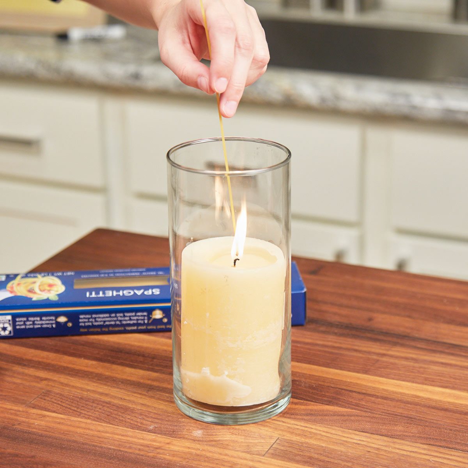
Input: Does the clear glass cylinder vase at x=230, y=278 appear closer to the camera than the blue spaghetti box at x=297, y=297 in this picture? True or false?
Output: True
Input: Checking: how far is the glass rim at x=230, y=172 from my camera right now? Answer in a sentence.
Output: I'd say 805 millimetres.
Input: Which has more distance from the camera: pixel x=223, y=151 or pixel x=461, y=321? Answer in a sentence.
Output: The more distant is pixel x=461, y=321.
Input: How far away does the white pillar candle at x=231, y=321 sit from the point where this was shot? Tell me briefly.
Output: Close to 834 millimetres.
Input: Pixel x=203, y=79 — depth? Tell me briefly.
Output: 904 millimetres.
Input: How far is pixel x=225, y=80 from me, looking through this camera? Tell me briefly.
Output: Approximately 887 millimetres.
